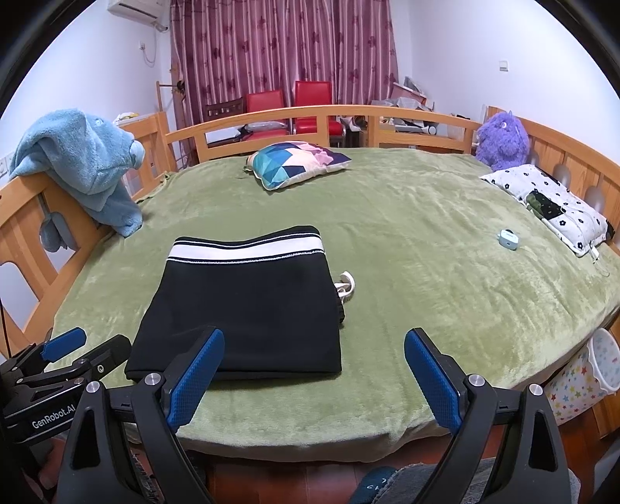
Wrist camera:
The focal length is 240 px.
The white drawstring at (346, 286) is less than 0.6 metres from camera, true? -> Yes
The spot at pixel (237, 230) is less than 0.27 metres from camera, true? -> No
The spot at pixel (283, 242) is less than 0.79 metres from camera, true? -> Yes
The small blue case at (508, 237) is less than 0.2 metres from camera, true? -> No
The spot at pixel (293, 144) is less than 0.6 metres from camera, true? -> No
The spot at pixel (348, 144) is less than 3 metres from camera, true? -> Yes
